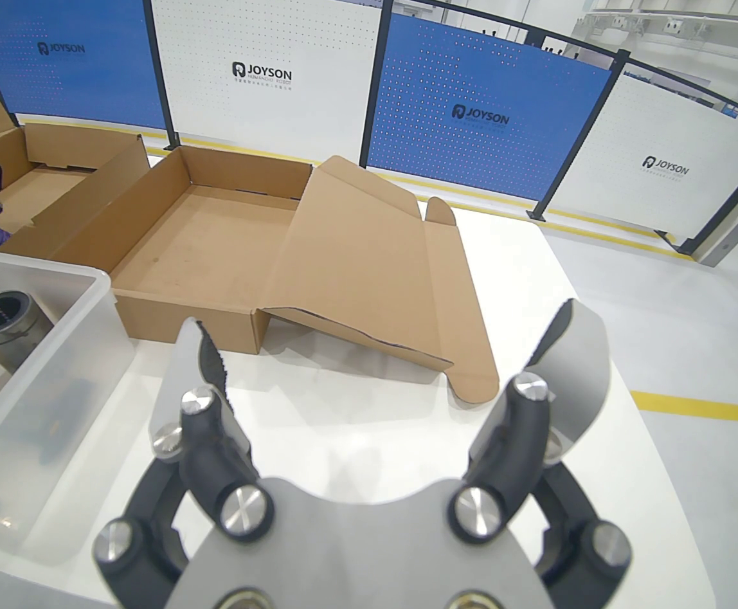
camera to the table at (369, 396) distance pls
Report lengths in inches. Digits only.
11.9

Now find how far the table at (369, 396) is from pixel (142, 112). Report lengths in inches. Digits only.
116.7

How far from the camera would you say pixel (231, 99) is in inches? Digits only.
82.5

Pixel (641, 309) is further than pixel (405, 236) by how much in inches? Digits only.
51.4

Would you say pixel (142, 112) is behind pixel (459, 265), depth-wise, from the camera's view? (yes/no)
Yes.

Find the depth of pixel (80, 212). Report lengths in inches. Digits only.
14.6

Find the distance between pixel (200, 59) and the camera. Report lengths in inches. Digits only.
75.9

